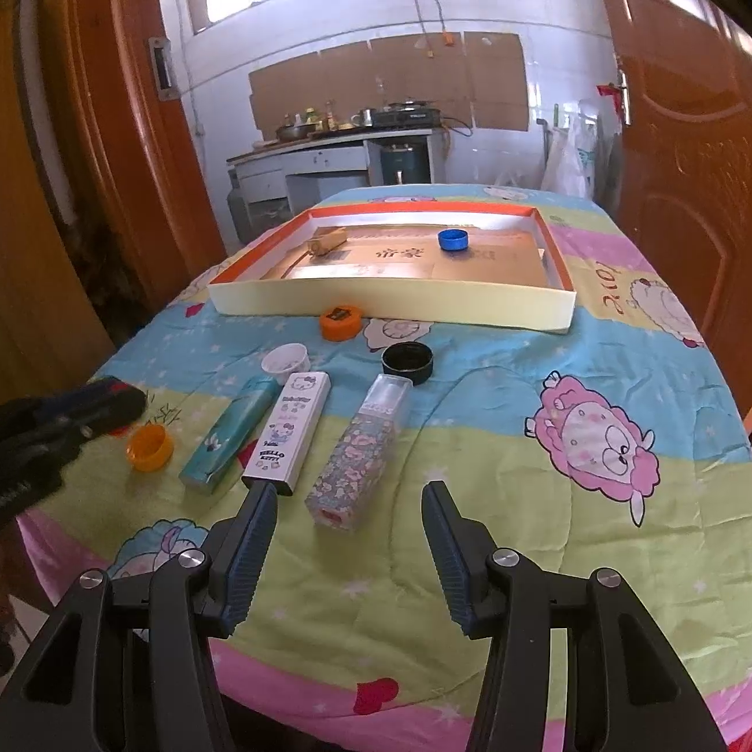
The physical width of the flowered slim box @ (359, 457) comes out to 0.9 in.
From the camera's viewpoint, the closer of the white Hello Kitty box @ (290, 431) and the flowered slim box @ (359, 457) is the flowered slim box.
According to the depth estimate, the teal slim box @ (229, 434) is 7.3 in from the camera.
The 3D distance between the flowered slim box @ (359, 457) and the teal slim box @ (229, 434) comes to 3.1 in.
